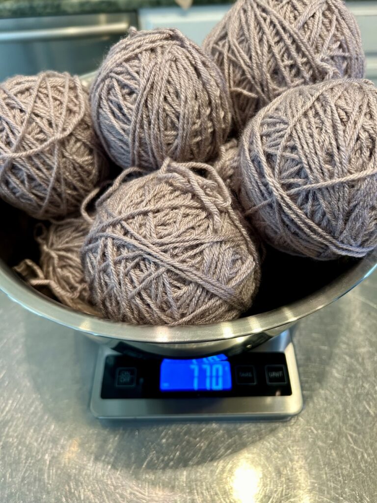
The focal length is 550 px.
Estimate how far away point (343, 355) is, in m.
0.433
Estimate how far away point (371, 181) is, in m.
0.326
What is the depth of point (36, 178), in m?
0.382
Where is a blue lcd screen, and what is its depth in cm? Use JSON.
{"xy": [196, 375], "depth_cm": 40.7}
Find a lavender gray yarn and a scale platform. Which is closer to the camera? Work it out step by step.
Lavender gray yarn: at (171, 251), depth ≈ 33.6 cm
Scale platform: at (199, 384), depth ≈ 40.6 cm
Comparison: 33.6 < 40.6
Answer: lavender gray yarn
